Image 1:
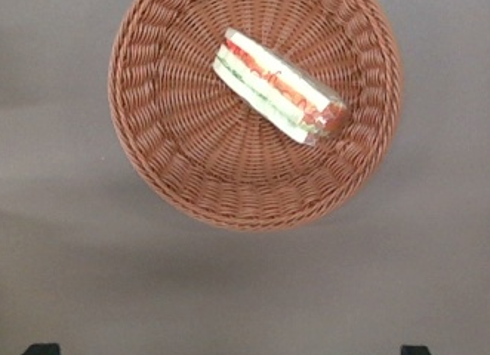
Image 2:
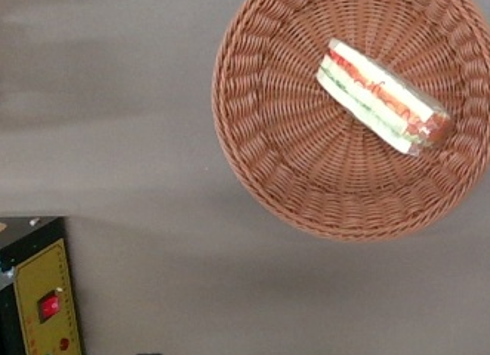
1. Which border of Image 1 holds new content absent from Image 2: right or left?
Right.
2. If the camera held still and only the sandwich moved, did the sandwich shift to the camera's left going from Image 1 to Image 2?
No.
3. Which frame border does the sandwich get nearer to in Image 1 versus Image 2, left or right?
Left.
